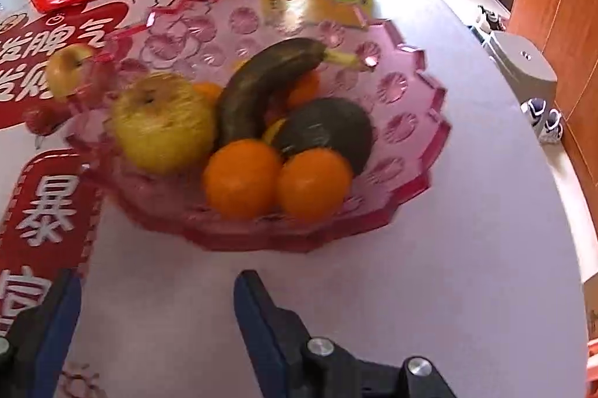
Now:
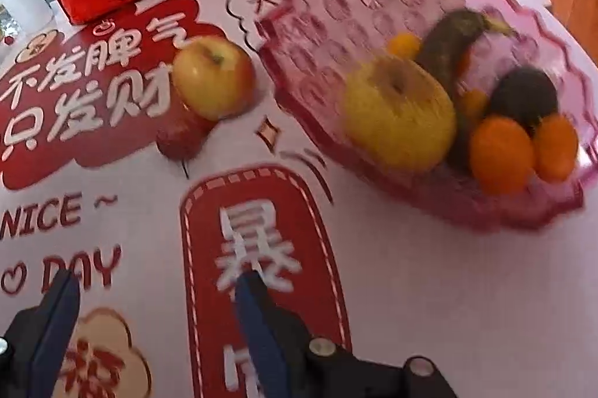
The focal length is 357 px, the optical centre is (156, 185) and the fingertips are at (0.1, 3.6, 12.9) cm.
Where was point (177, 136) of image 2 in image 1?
[31, 117]
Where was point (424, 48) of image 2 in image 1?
[239, 71]
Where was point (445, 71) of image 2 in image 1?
[244, 93]
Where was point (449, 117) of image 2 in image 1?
[184, 131]
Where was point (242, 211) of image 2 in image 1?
[56, 179]
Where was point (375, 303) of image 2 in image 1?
[109, 273]
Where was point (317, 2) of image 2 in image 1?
[179, 23]
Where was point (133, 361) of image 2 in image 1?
out of view
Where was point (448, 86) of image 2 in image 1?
[241, 107]
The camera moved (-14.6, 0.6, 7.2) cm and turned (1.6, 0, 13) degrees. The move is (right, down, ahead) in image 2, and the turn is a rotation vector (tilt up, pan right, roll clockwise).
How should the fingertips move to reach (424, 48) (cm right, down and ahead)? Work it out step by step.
Same point in image 1: (239, 71)
Lens distortion: too large to triangulate
Depth ≈ 18.4 cm
Right of the camera ≈ 18.8 cm
Down from the camera ≈ -9.7 cm
From the fingertips = (right, down, depth) - fingertips = (18.8, -9.7, 18.4) - (0.1, 3.6, 12.9) = (18.7, -13.3, 5.5) cm
Would the fingertips close on that exact spot? no
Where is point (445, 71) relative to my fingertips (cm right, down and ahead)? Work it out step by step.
Same point in image 1: (244, 93)
Lens distortion: too large to triangulate
Depth ≈ 16.7 cm
Right of the camera ≈ 18.9 cm
Down from the camera ≈ -7.4 cm
From the fingertips = (right, down, depth) - fingertips = (18.9, -7.4, 16.7) - (0.1, 3.6, 12.9) = (18.8, -11.0, 3.8) cm
Would the fingertips close on that exact spot? no
